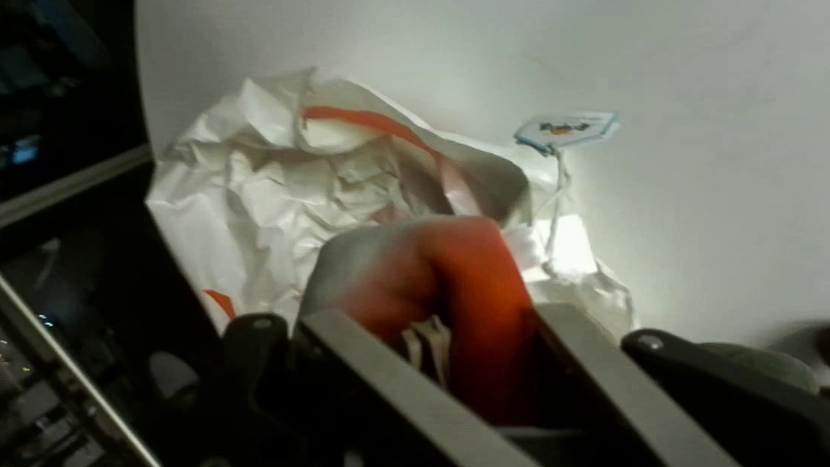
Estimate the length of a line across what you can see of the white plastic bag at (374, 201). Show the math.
True size ≈ 33.7 cm
Endpoints: (147, 198), (567, 205)
Size in pixels = √((567 - 147)² + (205 - 198)²) = 420 px
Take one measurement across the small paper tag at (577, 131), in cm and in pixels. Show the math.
True size ≈ 6.5 cm
Endpoints: (515, 136), (619, 128)
Size in pixels = √((619 - 515)² + (136 - 128)²) = 104 px
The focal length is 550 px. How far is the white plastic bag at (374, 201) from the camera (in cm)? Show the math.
Distance from the camera = focal length × true size / size in pixels = 550 × 33.7 / 420 = 44.1 cm
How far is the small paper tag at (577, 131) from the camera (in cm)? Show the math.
Distance from the camera = focal length × true size / size in pixels = 550 × 6.5 / 104 = 34.4 cm
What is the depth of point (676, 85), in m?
0.31
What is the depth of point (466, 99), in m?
0.38
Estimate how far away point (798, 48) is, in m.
0.27
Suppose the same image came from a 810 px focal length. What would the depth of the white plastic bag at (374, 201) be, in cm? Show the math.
Distance from the camera = focal length × true size / size in pixels = 810 × 33.7 / 420 = 65.0 cm
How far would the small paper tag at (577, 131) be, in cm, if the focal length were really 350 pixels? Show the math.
Distance from the camera = focal length × true size / size in pixels = 350 × 6.5 / 104 = 21.9 cm
